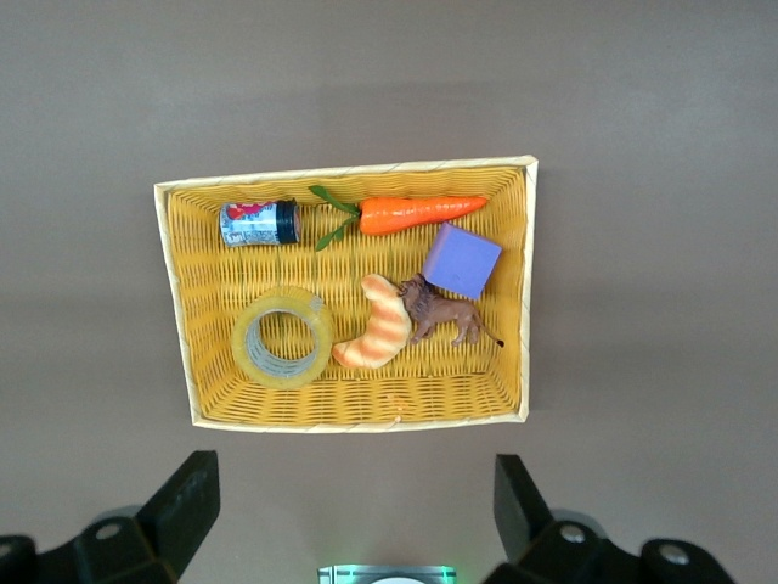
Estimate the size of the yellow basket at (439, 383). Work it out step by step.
Real size ≈ 38.5 cm
Edges: (175, 312), (529, 288)
Size in pixels = √((529 - 175)² + (312 - 288)²) = 355 px
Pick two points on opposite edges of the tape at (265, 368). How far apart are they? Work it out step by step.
Real size ≈ 11.1 cm
Edges: (232, 338), (332, 338)
Size in pixels = 332 - 232 = 100 px
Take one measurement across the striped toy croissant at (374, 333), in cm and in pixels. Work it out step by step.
Real size ≈ 10.3 cm
Edges: (361, 366), (395, 287)
Size in pixels = √((395 - 361)² + (366 - 287)²) = 86 px
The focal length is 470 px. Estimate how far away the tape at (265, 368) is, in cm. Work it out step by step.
Distance = focal length · real size / size in pixels = 470 · 11.1 / 100 = 52.2 cm
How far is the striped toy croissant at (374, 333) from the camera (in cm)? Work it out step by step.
Distance = focal length · real size / size in pixels = 470 · 10.3 / 86 = 56.3 cm
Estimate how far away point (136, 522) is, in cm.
11.4
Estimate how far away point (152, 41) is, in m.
0.51
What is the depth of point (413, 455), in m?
0.62
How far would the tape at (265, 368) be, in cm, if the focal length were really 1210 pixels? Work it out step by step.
Distance = focal length · real size / size in pixels = 1210 · 11.1 / 100 = 134.3 cm
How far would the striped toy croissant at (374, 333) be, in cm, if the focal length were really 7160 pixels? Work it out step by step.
Distance = focal length · real size / size in pixels = 7160 · 10.3 / 86 = 857.5 cm
